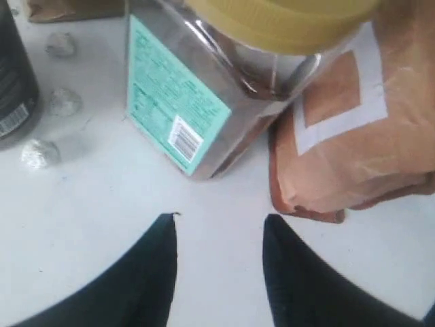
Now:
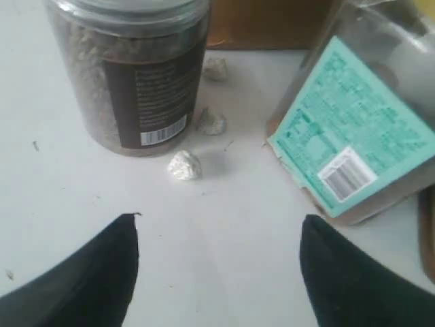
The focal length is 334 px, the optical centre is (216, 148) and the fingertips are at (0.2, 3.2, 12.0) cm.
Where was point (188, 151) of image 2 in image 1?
[38, 139]
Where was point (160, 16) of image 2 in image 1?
out of view
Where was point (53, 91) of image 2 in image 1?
out of view
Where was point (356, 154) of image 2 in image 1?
[184, 122]
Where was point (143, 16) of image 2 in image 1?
out of view
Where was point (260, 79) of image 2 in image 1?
[113, 49]
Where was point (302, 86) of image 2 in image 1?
[129, 62]
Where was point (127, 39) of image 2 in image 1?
out of view
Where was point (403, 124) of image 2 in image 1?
[201, 94]
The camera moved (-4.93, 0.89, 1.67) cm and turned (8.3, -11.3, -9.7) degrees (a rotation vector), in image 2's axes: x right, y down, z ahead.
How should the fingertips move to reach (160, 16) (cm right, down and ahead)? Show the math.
In image 1: out of view, so can't triangulate
Depth ≈ 12.7 cm
Right of the camera = (x − centre x) × depth / focal length = (160 − 216) × 12.7 / 334 = -2.1 cm
Down from the camera = (y − centre y) × depth / focal length = (16 − 148) × 12.7 / 334 = -5.0 cm
From the fingertips = (right, down, depth) − fingertips = (-2.1, -5.0, 12.7) − (0.2, 3.2, 12.0) = (-2.3, -8.2, 0.7) cm
Between the fingers? no
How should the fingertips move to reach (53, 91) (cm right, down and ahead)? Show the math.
In image 1: out of view, so can't triangulate
Depth ≈ 22.5 cm
Right of the camera = (x − centre x) × depth / focal length = (53 − 216) × 22.5 / 334 = -11.0 cm
Down from the camera = (y − centre y) × depth / focal length = (91 − 148) × 22.5 / 334 = -3.8 cm
From the fingertips = (right, down, depth) − fingertips = (-11.0, -3.8, 22.5) − (0.2, 3.2, 12.0) = (-11.2, -7.0, 10.5) cm
Between the fingers? no
